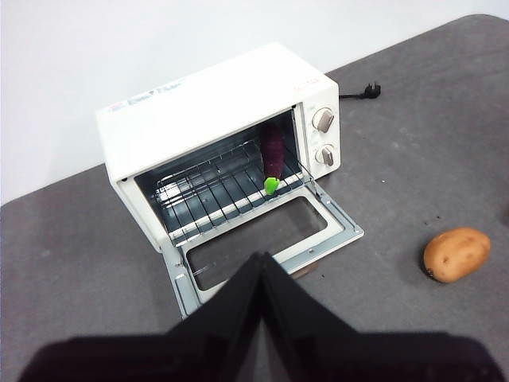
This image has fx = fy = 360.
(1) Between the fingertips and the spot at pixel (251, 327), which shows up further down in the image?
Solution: The spot at pixel (251, 327).
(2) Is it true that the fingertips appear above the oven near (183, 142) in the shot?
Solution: No.
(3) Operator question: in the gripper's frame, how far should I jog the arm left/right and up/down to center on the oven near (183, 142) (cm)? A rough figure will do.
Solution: Left: 11 cm and down: 4 cm.
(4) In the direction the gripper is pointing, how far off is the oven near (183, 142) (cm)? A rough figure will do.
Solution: About 40 cm.
